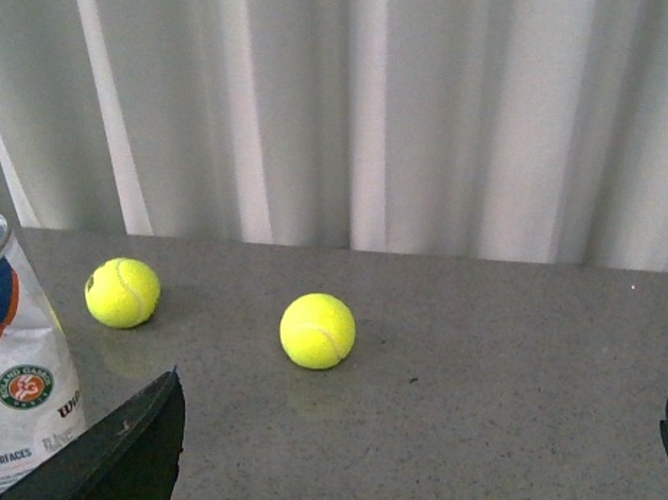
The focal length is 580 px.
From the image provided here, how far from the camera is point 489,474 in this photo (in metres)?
0.417

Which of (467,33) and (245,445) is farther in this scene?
(467,33)

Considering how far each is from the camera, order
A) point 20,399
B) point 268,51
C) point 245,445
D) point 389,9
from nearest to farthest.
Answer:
point 20,399 → point 245,445 → point 389,9 → point 268,51

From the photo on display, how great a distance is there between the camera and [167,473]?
0.093 m

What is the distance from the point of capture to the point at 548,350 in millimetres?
541

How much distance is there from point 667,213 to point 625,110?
130mm

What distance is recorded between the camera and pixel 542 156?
2.080ft

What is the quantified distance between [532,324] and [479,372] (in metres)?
0.102

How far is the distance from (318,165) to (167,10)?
0.764 feet

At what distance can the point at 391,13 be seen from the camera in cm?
56.1

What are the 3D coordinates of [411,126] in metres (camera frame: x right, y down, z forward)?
(0.086, -0.136, 0.633)

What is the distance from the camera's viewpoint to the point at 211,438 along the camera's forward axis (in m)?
0.458

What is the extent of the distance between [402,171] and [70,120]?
0.411 meters

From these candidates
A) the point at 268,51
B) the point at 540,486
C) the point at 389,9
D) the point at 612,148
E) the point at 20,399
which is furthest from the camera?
the point at 612,148

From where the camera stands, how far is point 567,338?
1.826 ft

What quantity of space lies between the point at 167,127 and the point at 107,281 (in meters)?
0.222

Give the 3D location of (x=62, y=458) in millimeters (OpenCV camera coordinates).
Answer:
(-36, 28, 77)

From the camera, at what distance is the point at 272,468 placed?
0.430 m

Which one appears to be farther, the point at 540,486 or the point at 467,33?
the point at 467,33

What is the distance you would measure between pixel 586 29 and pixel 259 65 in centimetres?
33.0

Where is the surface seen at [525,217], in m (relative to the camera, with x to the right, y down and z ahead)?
(0.230, -0.039, 0.679)

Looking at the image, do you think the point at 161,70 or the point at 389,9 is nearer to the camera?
the point at 389,9

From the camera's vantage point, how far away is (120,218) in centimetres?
77.8
